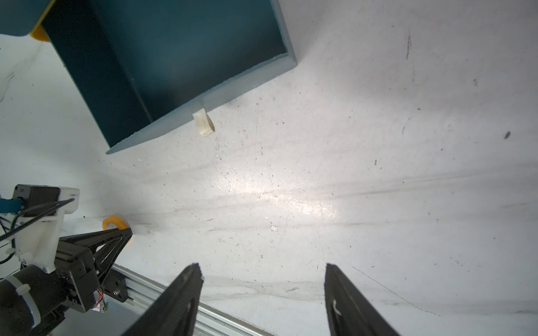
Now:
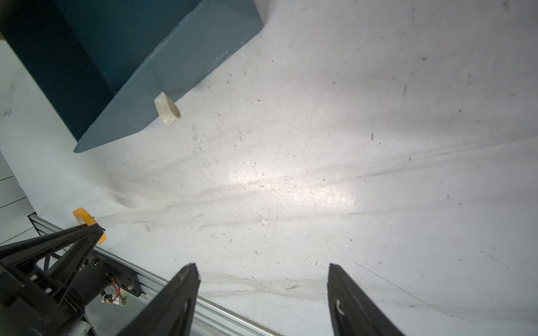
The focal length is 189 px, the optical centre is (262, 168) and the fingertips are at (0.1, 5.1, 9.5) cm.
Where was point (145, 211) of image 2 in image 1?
[149, 213]
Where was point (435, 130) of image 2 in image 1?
[423, 162]
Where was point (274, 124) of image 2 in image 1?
[295, 144]
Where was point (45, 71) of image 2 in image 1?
[84, 76]
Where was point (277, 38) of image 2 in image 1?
[306, 76]
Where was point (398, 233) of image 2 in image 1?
[389, 241]
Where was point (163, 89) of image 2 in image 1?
[203, 106]
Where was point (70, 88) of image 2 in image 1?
[104, 93]
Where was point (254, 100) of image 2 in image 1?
[279, 122]
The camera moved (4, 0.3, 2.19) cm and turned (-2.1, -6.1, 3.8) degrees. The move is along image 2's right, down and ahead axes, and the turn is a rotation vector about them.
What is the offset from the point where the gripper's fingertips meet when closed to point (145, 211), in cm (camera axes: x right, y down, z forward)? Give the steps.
In image 1: (149, 213)
Lens distortion: small
Corrected for the turn = (149, 213) rotated by (2.1, 6.1, -3.8) degrees = (178, 210)
Parallax in x = 178 - 145 = 33 px
Pixels from centre = 178 - 262 = -84 px
Depth = (focal length * move right - pixels from centre * move ahead) / parallax = (189 * 4 - (-84) * 2.19) / 33 = (756 - (-183.96)) / 33 = 939.96 / 33 = 28.5 cm
Right of the camera ~ -17.6 cm
Down from the camera ~ 6.1 cm
From the fingertips = (right, down, depth) - fingertips = (-17.6, 6.1, 28.5) - (0.1, 5.1, 9.5) = (-17.7, 1.0, 19.0) cm
Between the fingers? no
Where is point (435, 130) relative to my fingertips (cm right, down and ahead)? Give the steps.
In image 1: (423, 162)
Lens distortion: small
Corrected for the turn = (423, 162) rotated by (2.1, 6.1, -3.8) degrees = (461, 141)
Parallax in x = 461 - 435 = 26 px
Pixels from centre = 461 - 262 = 199 px
Depth = (focal length * move right - pixels from centre * move ahead) / parallax = (189 * 4 - 199 * 2.19) / 26 = (756 - 435.81) / 26 = 320.19 / 26 = 12.3 cm
Right of the camera ~ 11.4 cm
Down from the camera ~ -2.3 cm
From the fingertips = (right, down, depth) - fingertips = (11.4, -2.3, 12.3) - (0.1, 5.1, 9.5) = (11.3, -7.4, 2.8) cm
Between the fingers? no
